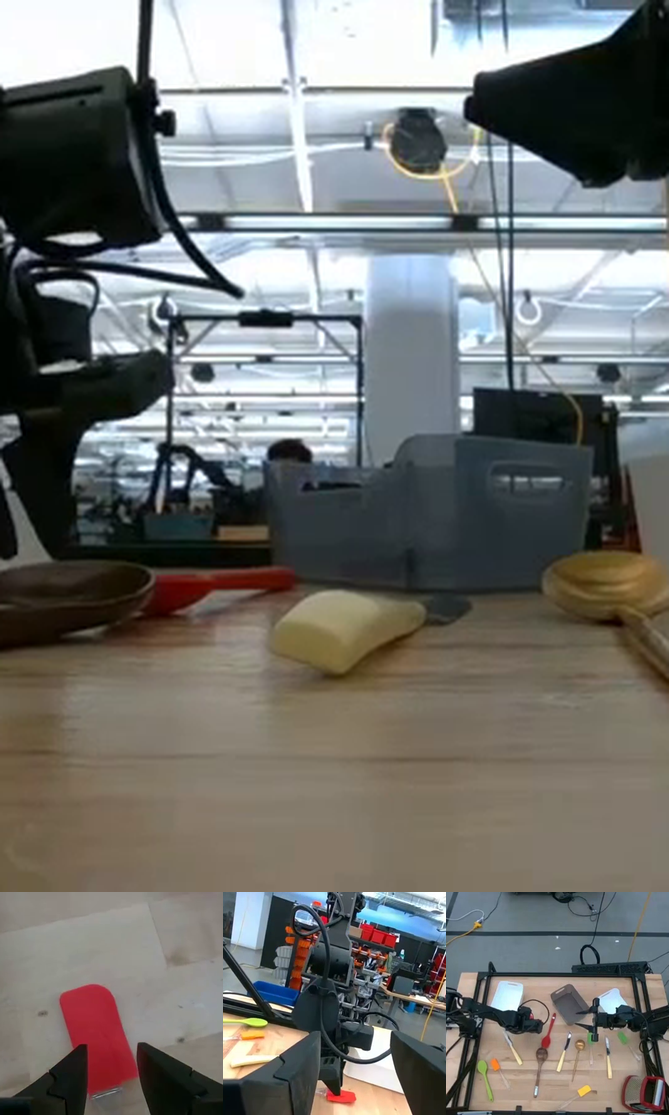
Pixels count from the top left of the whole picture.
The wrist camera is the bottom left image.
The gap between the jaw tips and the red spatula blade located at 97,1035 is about 1.8 centimetres.
